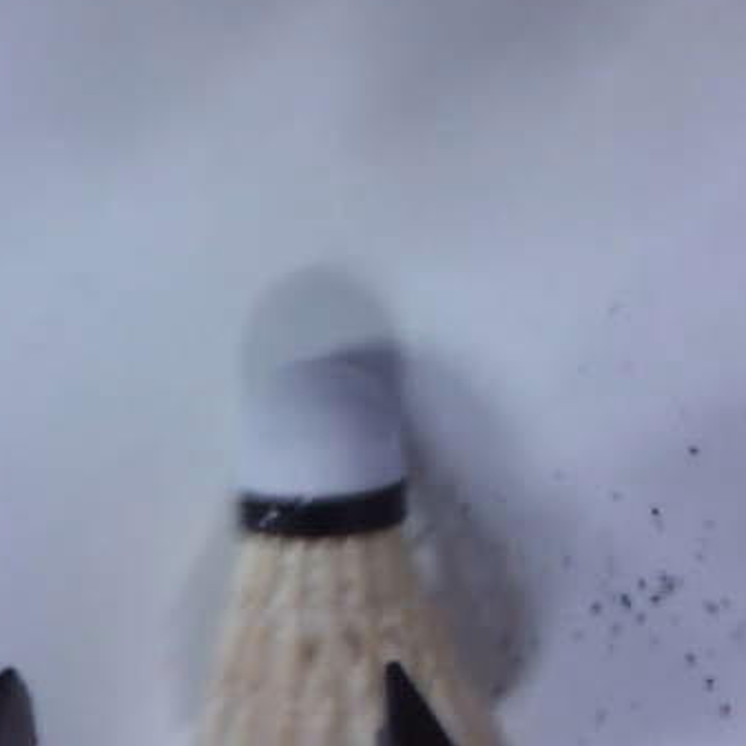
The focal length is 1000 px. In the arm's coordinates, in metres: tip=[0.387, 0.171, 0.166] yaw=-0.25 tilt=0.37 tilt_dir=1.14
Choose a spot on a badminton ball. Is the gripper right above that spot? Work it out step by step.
Badminton ball: pixel (306, 443)
Where the gripper would land: (231, 414)
Error right in the image: about 0.012 m
Error up in the image: about -0.003 m
Image right, in the arm's axes = (cos(yaw), sin(yaw)) = (cos(-0.25), sin(-0.25)) = (0.969, -0.247)
Image up, in the arm's axes = (-sin(yaw), cos(yaw)) = (0.247, 0.969)
Move = error right * image right + error up * image up = 0.012 * (0.969, -0.247) + (-0.003) * (0.247, 0.969) = (0.011, -0.006) m
Target = tip + move = (0.387, 0.171) + (0.011, -0.006) = (0.398, 0.165) m
Distance to move = sqrt(0.011^2 + (-0.006)^2) = 0.013 m
Lined up (within 0.02 m)? 0.013 < 0.02, so yes
